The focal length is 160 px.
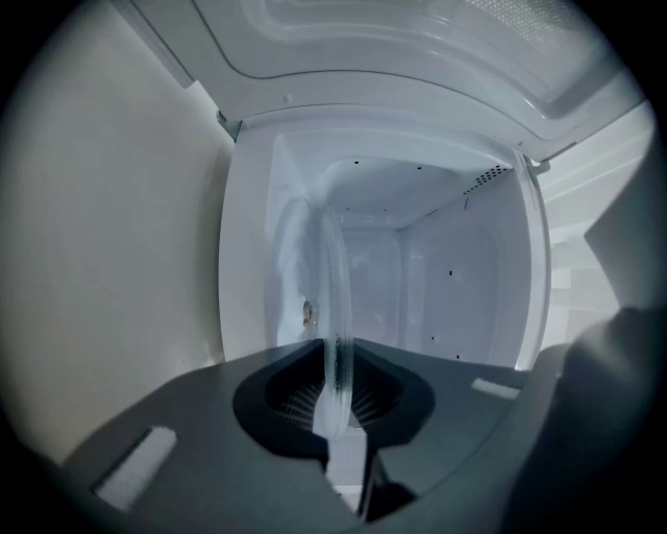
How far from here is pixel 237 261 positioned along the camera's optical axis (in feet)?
0.245

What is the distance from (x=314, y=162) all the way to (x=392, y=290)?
293mm

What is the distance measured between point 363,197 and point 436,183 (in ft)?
0.319

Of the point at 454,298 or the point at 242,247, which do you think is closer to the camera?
the point at 242,247

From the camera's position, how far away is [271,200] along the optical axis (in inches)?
3.15

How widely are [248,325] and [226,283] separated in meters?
0.025

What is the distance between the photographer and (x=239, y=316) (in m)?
0.074

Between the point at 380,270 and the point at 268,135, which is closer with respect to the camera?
the point at 268,135

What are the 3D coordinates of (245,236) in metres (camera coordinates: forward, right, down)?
(0.075, -0.044, -0.015)

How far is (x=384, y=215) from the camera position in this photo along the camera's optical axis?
0.261 m

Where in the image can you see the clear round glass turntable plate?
(335, 304)

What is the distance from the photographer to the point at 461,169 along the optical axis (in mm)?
91

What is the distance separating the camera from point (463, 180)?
0.105 meters

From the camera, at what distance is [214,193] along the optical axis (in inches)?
3.39

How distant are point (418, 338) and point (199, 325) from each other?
0.321m

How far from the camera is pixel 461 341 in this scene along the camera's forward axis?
6.00 inches

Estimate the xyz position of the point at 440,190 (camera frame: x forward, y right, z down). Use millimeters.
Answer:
(139, 117, -79)

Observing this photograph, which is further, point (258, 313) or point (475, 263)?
point (475, 263)
